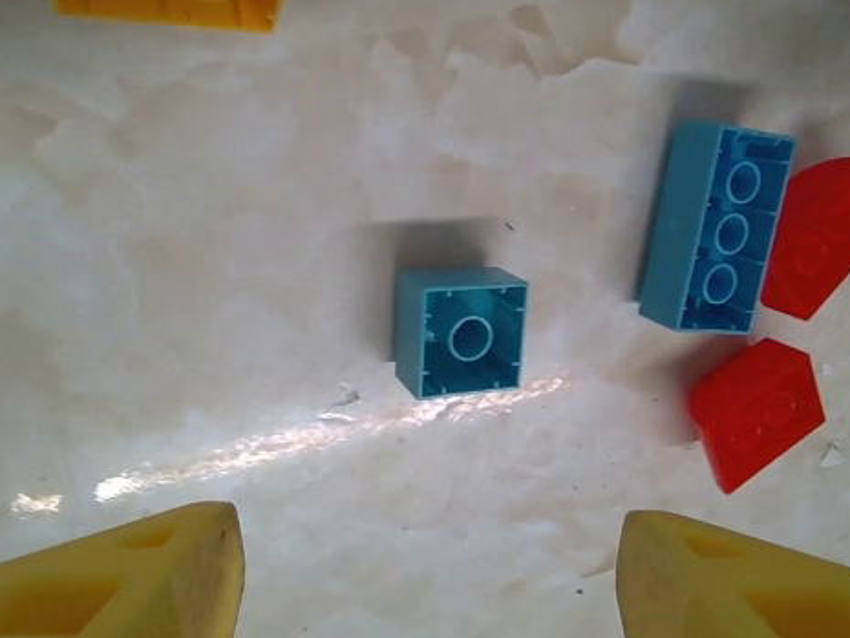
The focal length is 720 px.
Question: Say whether the arm needs to shift left or right to align with the blue lego seen at (721, 196).
Answer: right

Question: After a 280 mm push forward along its pointing axis, is the end effector still shy of the blue lego seen at (721, 196)? (Y/N)
Answer: N.

